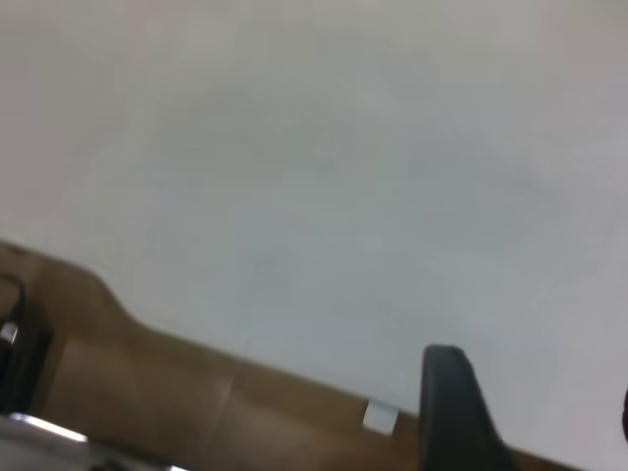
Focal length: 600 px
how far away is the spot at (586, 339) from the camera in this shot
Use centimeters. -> approximately 40.7 cm
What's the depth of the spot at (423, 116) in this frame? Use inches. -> approximately 17.6 in
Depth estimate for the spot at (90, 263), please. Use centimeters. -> approximately 41.3 cm
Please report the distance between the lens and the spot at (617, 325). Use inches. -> approximately 16.1 in
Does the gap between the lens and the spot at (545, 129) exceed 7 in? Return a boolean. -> true
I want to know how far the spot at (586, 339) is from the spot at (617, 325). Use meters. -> approximately 0.025 m
